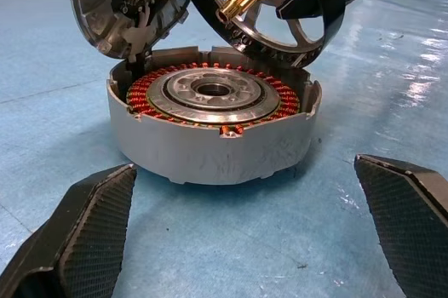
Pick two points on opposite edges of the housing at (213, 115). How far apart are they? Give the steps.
Actual span ≈ 7.7 cm
Opposite edges: (110, 115), (315, 115)
Apparent span = 315 − 110 = 205 px
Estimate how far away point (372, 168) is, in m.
0.095
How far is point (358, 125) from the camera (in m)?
0.187
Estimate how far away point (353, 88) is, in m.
0.231
